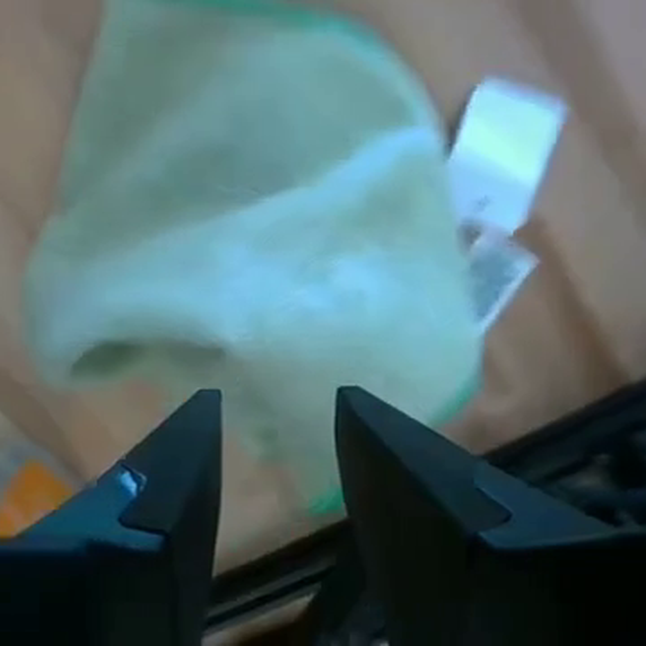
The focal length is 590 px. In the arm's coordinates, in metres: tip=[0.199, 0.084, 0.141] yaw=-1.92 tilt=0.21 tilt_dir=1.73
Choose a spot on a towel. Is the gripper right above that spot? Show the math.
Towel: pixel (259, 252)
Where the gripper would land: (318, 285)
Gap right in the picture ≈ -0.018 m
Gap up in the picture ≈ 0.008 m
Picture right, in the arm's axes = (cos(yaw), sin(yaw)) = (cos(-1.92), sin(-1.92)) = (-0.342, -0.940)
Picture up, in the arm's axes = (-sin(yaw), cos(yaw)) = (0.940, -0.342)
Move = gap right × picture right + gap up × picture up = -0.018 × (-0.342, -0.940) + 0.008 × (0.940, -0.342) = (0.014, 0.014) m
New position = tip + move = (0.199, 0.084) + (0.014, 0.014) = (0.213, 0.098) m
Length of the move = √(0.014² + 0.014²) = 0.01980 m
Lined up (within 0.02 m)? 0.01980 < 0.02, so yes
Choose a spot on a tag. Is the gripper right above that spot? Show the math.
Tag: pixel (496, 153)
Where the gripper would land: (318, 285)
Gap right in the picture ≈ 0.060 m
Gap up in the picture ≈ 0.024 m
Picture right, in the arm's axes = (cos(yaw), sin(yaw)) = (cos(-1.92), sin(-1.92)) = (-0.342, -0.940)
Picture up, in the arm's axes = (-sin(yaw), cos(yaw)) = (0.940, -0.342)
Move = gap right × picture right + gap up × picture up = 0.060 × (-0.342, -0.940) + 0.024 × (0.940, -0.342) = (0.002, -0.065) m
New position = tip + move = (0.199, 0.084) + (0.002, -0.065) = (0.201, 0.019) m
Length of the move = √(0.002² + (-0.065)²) = 0.065 m
Lined up (within 0.02 m)? 0.065 ≥ 0.02, so no
